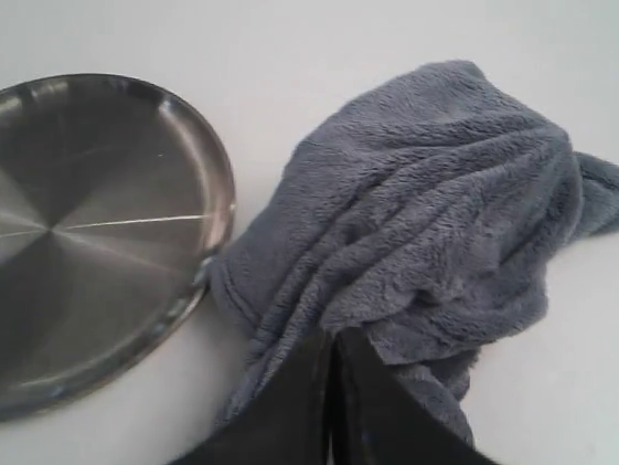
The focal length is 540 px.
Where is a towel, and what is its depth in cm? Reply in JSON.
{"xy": [411, 226], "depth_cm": 23.4}
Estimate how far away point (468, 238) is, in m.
0.233
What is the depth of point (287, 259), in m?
0.270
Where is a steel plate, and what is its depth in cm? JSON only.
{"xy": [104, 182], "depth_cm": 39.3}
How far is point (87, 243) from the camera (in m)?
0.370
